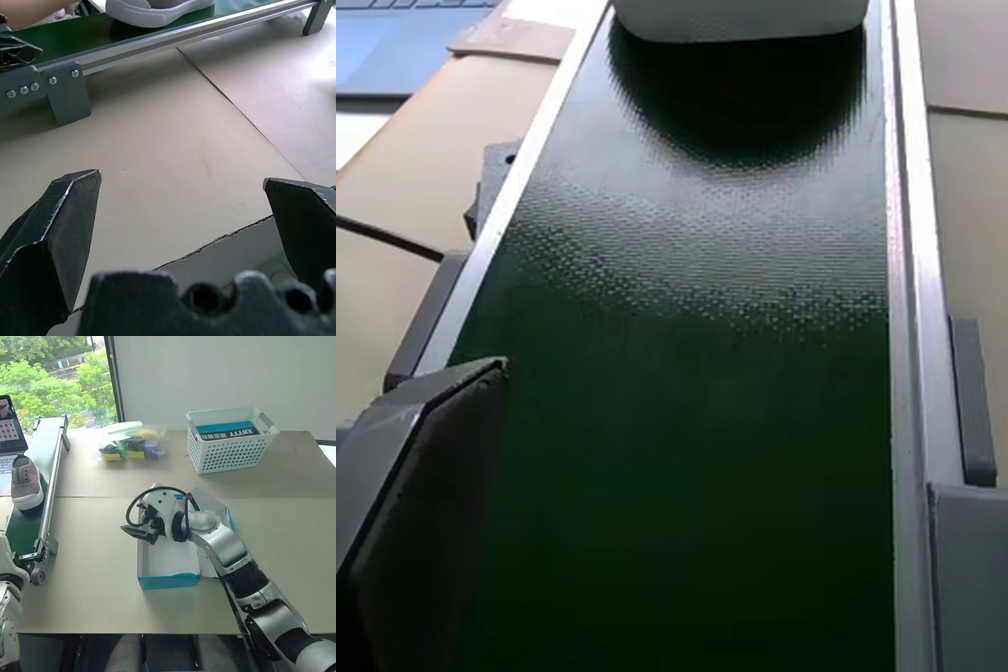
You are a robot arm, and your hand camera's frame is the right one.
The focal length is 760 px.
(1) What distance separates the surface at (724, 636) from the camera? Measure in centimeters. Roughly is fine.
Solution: approx. 12 centimeters
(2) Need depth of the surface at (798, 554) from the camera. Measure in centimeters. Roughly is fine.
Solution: approx. 12 centimeters
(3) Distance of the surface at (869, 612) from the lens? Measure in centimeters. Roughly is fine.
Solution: approx. 11 centimeters
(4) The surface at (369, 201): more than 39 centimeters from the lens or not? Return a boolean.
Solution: false
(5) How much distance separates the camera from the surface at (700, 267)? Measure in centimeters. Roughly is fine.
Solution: approx. 16 centimeters
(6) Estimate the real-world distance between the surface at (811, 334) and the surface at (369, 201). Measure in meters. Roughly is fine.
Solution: approx. 0.21 meters
